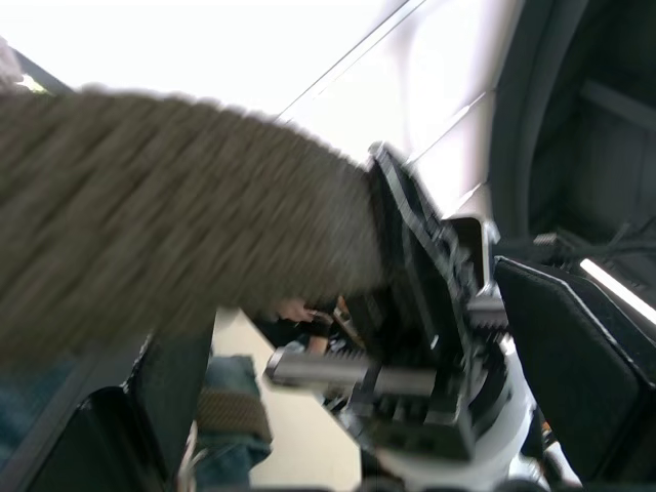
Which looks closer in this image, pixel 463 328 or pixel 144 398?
pixel 144 398

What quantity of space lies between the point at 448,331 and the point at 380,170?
51 mm

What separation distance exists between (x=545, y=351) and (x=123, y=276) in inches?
3.13

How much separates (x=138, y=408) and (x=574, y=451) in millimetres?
77

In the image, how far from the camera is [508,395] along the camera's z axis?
0.14 meters

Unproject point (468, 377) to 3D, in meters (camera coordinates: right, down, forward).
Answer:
(0.043, 0.040, 0.118)

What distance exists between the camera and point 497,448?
0.14 metres

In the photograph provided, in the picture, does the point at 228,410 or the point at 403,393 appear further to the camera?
the point at 228,410

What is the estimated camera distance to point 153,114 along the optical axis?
0.07 m

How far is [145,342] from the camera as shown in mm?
66

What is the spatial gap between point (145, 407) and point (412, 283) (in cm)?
6.5

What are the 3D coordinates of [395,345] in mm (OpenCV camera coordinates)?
(20, 29, 116)

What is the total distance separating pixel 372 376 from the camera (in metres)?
0.12

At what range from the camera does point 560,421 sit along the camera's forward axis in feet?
0.26

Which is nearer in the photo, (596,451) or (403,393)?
(596,451)

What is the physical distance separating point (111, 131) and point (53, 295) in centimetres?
2.6

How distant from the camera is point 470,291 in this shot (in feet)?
0.40

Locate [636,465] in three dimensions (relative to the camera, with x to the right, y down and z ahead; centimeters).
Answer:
(4.8, 3.4, 6.0)

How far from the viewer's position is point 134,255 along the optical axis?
0.06 meters

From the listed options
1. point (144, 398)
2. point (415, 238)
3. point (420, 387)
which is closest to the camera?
point (144, 398)

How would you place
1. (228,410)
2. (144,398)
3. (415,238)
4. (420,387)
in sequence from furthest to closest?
(228,410), (420,387), (415,238), (144,398)

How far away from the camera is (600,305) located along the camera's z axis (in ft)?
0.23
